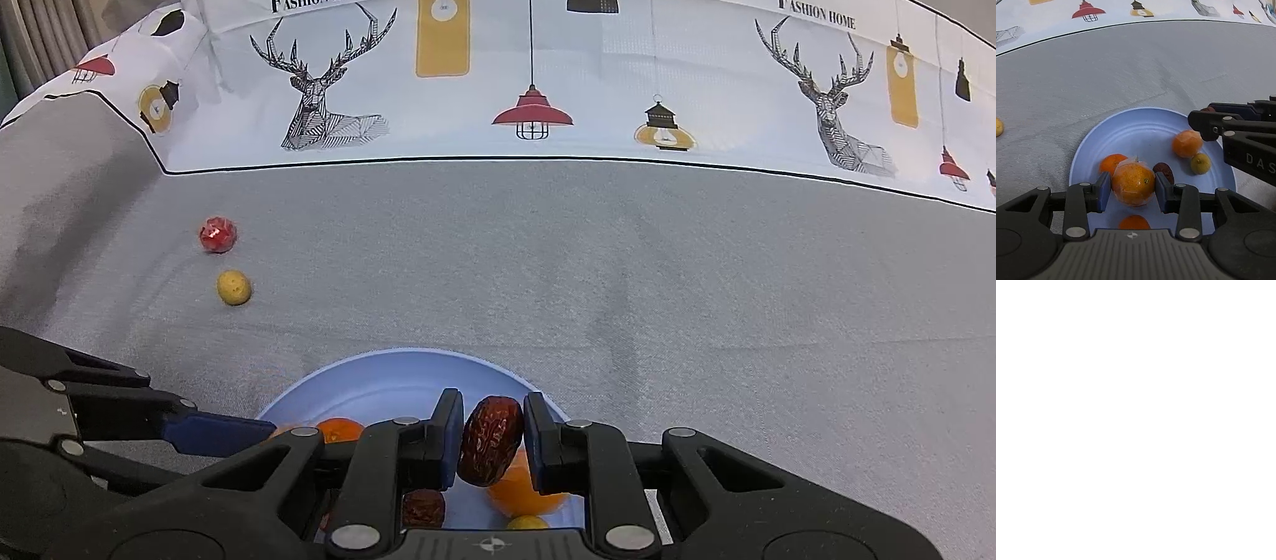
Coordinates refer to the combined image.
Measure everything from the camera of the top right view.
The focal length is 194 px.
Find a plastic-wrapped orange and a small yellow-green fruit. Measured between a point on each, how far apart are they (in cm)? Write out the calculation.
Plastic-wrapped orange: pixel (1133, 182), depth ≈ 13.9 cm
Small yellow-green fruit: pixel (1201, 163), depth ≈ 22.5 cm
Offset in the image plane ≈ 8.2 cm
Depth offset = 22.5 − 13.9 = 8.6 cm
Straight-line distance = √(offset in the image plane² + depth offset²) = √(8.2² + 8.6²) = 11.9 cm
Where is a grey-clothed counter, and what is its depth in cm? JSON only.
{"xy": [1087, 81], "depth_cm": 28.9}
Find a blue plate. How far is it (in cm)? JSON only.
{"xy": [1140, 122], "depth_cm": 25.0}
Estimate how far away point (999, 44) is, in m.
0.292
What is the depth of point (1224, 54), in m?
0.408
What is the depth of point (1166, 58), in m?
0.350
